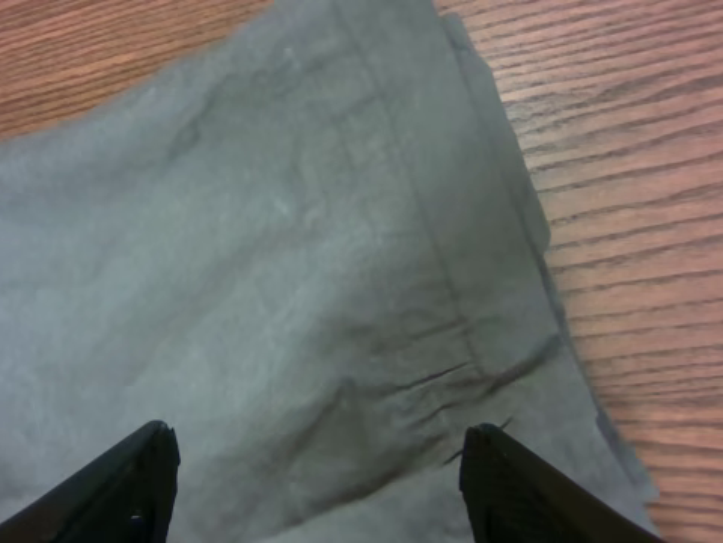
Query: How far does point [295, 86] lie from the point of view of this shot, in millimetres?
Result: about 205 millimetres
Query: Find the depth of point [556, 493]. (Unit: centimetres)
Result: about 6.7 centimetres
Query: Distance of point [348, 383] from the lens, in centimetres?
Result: about 21.0 centimetres
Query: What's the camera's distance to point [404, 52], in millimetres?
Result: about 197 millimetres
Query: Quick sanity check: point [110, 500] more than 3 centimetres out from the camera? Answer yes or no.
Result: yes
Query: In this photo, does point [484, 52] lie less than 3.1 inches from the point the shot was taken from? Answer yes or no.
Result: no
